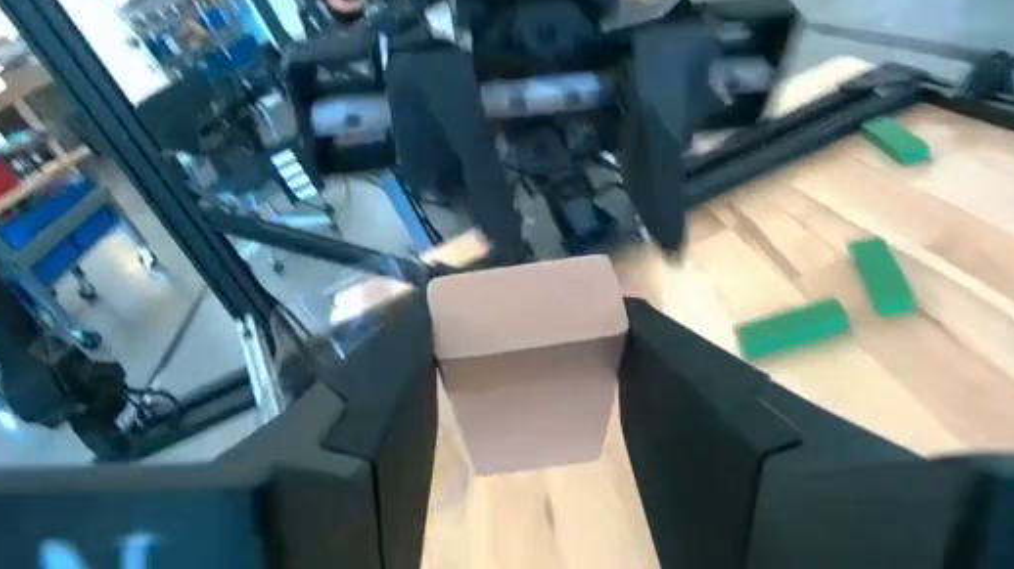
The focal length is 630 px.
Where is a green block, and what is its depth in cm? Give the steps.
Pixel: (815, 323)
Edge pixels: (741, 345), (846, 313)
Apparent span = √((846 − 741)² + (345 − 313)²) = 110 px
Physical span ≈ 7.4 cm
Distance = focal length × physical span / apparent span = 630 × 7.4 / 110 = 42.4 cm
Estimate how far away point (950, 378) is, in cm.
37.7
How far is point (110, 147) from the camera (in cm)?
59.1
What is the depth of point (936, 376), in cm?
38.2
